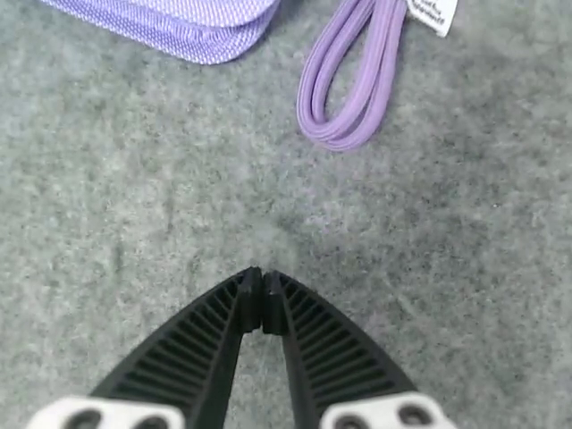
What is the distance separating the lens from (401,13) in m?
0.146

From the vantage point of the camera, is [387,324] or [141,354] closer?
[141,354]

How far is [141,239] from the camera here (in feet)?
0.502

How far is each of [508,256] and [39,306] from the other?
0.564 feet

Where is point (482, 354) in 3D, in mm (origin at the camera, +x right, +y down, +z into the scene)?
(69, 50, 141)

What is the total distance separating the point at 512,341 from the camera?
0.140m

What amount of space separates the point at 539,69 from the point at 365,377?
0.129 metres

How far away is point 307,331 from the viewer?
104 mm

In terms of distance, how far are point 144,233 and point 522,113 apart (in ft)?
0.475

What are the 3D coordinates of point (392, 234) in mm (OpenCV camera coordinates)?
(40, 9, 146)

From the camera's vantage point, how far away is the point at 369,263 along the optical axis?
0.479 feet

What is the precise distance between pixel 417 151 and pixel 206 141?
7.9 centimetres

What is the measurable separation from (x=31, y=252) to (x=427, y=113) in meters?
0.157

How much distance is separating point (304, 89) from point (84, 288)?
0.111 metres

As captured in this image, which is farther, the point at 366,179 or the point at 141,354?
the point at 366,179

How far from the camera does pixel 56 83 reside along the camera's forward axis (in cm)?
16.1

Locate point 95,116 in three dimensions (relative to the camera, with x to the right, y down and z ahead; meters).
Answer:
(-0.072, -0.036, 0.159)

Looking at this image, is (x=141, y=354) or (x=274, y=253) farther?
(x=274, y=253)

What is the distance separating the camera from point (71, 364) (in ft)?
0.496

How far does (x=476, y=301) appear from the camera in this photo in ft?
0.466

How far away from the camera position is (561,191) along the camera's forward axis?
143 mm
